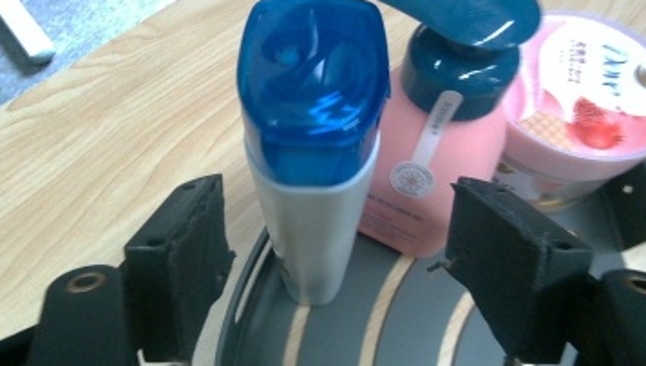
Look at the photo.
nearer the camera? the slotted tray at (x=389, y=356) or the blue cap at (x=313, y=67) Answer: In this photo, of the slotted tray at (x=389, y=356) and the blue cap at (x=313, y=67), the one closer to the camera is the blue cap.
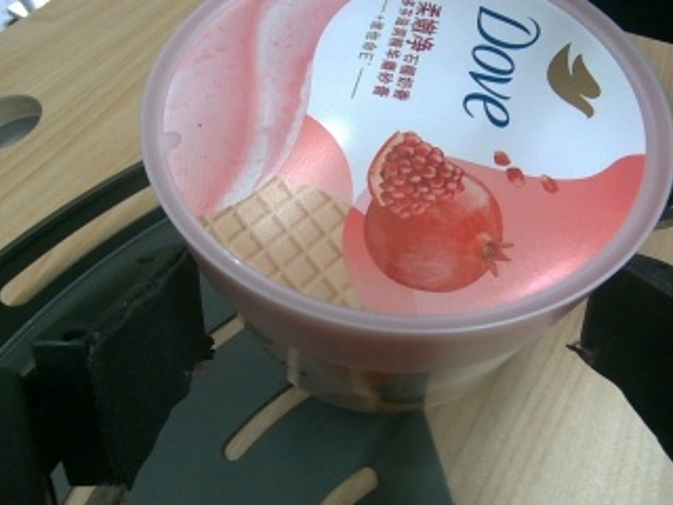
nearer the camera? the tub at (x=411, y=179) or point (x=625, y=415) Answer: In this photo, of the tub at (x=411, y=179) and point (x=625, y=415), the one closer to the camera is the tub at (x=411, y=179).
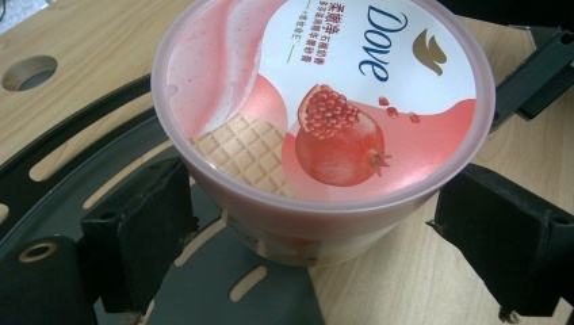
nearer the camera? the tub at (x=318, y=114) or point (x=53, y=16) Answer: In this photo, of the tub at (x=318, y=114) and point (x=53, y=16), the one closer to the camera is the tub at (x=318, y=114).
